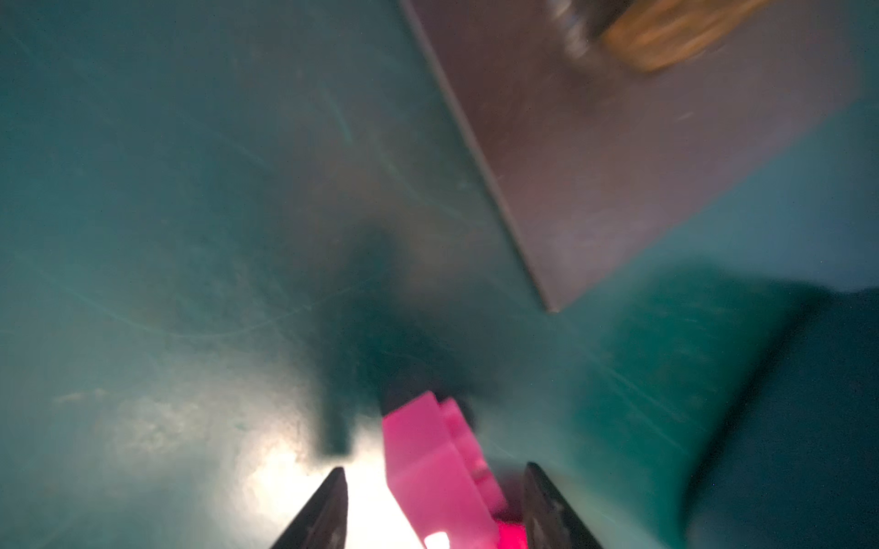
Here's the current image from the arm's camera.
Reaching the brown base plate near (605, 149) means the fingers travel 6 cm to the right, 8 cm up and 5 cm forward.
The separation between the fingertips and the small pink brick near (444, 487) measures 1 cm.
